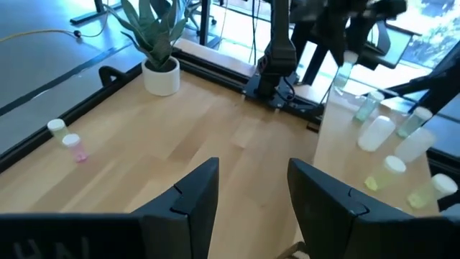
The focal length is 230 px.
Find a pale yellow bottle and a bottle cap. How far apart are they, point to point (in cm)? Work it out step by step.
Pale yellow bottle: at (385, 173), depth ~ 32.6 cm
Bottle cap: at (444, 184), depth ~ 30.8 cm
Gap across the image ~ 6.8 cm
Depth gap = 32.6 - 30.8 = 1.8 cm
Distance = sqrt(gap across the image**2 + depth gap**2) = sqrt(6.8**2 + 1.8**2) = 7.0 cm
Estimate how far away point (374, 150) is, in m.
0.410
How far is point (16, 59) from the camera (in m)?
2.003
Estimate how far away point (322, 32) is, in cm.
38.8
